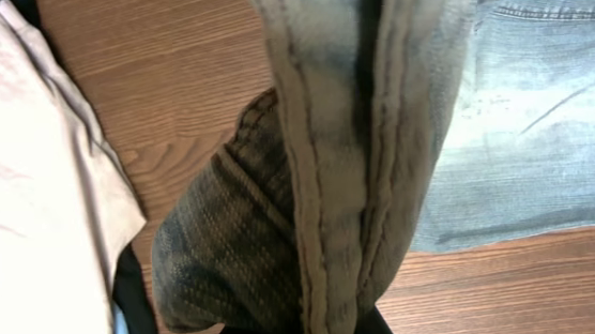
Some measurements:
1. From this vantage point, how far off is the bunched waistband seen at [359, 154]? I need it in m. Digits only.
0.092
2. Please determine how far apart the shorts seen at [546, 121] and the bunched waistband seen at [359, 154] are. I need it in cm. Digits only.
31.7
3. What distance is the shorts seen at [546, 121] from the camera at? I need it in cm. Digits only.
31.9
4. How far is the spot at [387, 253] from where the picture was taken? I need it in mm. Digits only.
96
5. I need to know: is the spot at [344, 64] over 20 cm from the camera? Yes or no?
no
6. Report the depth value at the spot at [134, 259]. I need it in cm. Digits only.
38.1
